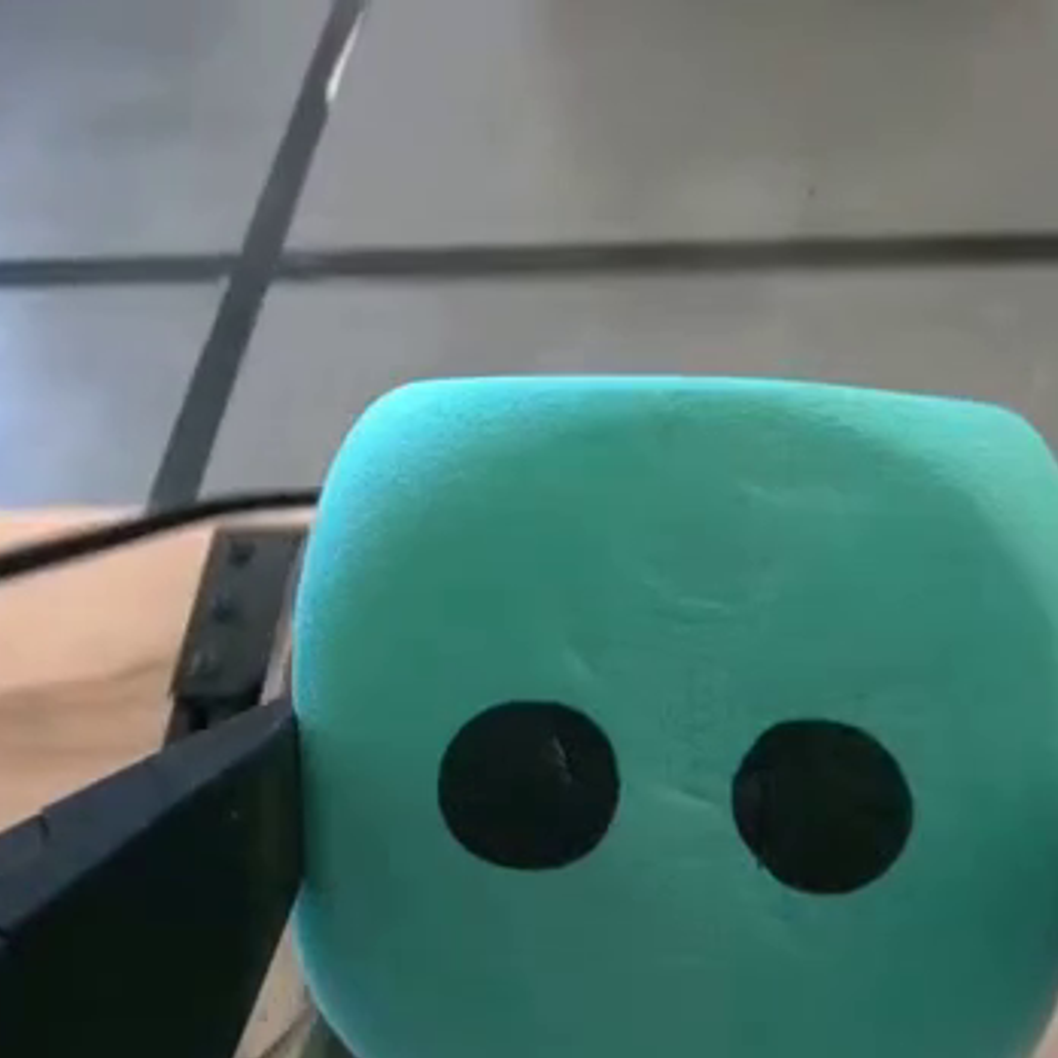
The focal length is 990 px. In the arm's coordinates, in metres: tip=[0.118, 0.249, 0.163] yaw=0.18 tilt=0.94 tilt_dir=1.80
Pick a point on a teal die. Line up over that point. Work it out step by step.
Teal die: at (694, 715)
Spot straight below the gripper: (683, 728)
Gap right in the picture ≈ 0.001 m
Gap up in the picture ≈ -0.007 m
Picture right, in the arm's axes = (cos(yaw), sin(yaw)) = (cos(0.18), sin(0.18)) = (0.984, 0.179)
Picture up, in the arm's axes = (-sin(yaw), cos(yaw)) = (-0.179, 0.984)
Move = gap right * picture right + gap up * picture up = 0.001 * (0.984, 0.179) + (-0.007) * (-0.179, 0.984) = (0.002, -0.007) m
New position = tip + move = (0.118, 0.249) + (0.002, -0.007) = (0.120, 0.242) m
Length of the move = sqrt(0.002^2 + (-0.007)^2) = 0.007 m
Lined up to begin with (within 0.02 m)? 0.007 < 0.02, so yes
